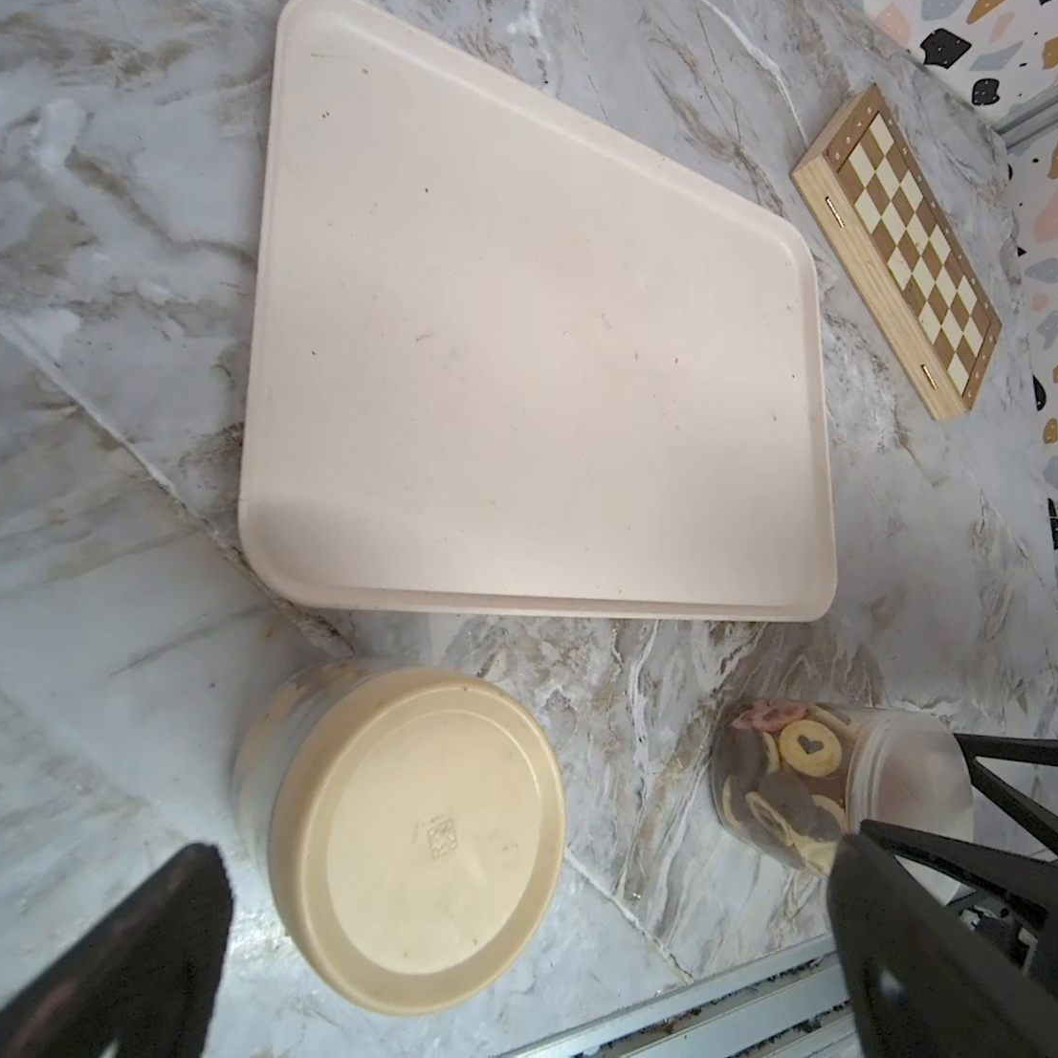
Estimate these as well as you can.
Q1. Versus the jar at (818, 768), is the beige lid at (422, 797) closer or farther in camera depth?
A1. closer

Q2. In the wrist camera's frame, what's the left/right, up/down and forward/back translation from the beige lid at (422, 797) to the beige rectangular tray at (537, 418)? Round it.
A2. 3 centimetres to the right, then 11 centimetres up, then 17 centimetres forward

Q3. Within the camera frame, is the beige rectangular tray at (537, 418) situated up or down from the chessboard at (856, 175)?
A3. down

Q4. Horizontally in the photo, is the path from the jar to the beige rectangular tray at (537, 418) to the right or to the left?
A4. left

